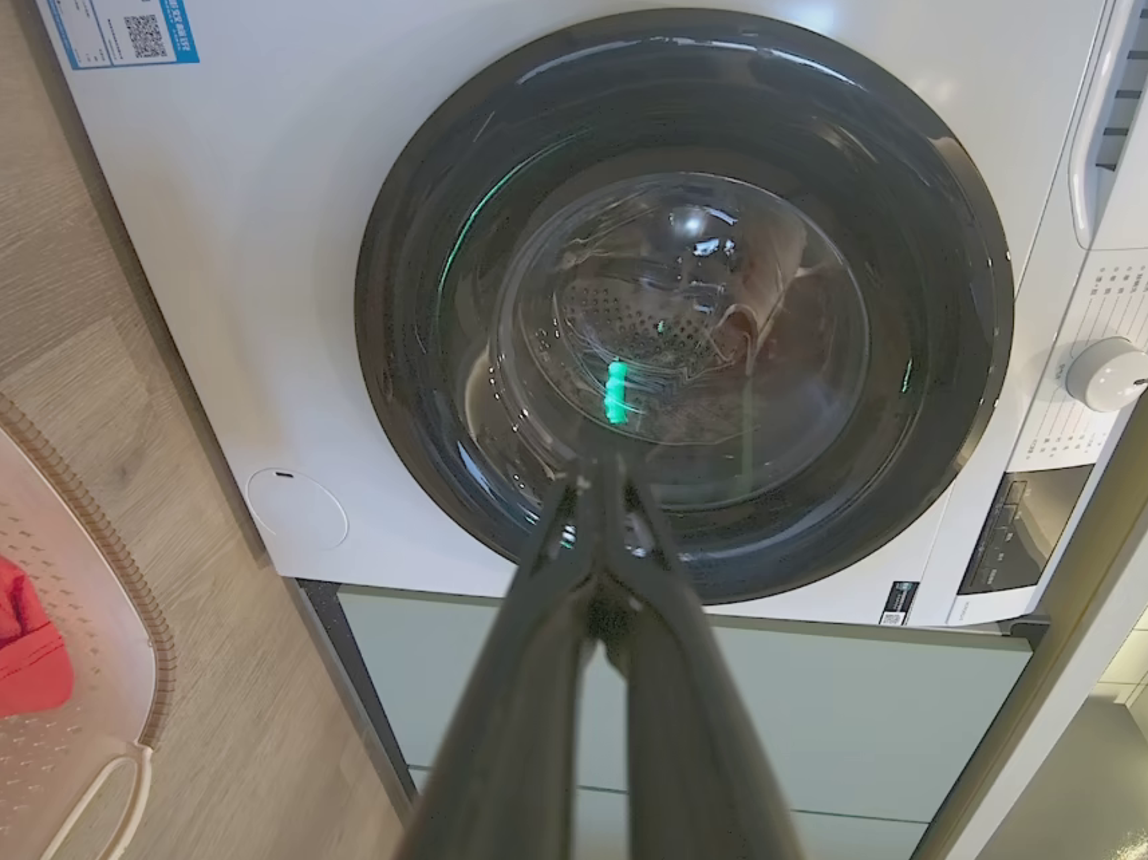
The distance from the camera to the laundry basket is 41.1 cm.
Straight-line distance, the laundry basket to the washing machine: 30.3 cm.
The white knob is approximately 5.5 cm in width.
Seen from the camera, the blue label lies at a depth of 43.6 cm.
